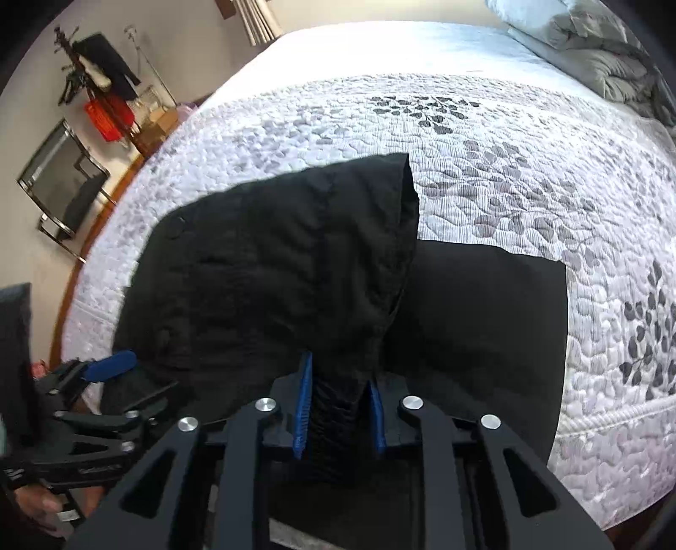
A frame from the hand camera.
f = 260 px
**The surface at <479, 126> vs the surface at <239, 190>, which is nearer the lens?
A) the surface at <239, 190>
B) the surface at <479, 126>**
A

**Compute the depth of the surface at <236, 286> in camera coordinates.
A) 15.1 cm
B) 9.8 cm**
A

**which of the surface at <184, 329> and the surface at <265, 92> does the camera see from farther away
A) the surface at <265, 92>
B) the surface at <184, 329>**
A

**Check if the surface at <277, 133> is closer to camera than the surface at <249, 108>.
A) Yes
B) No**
A

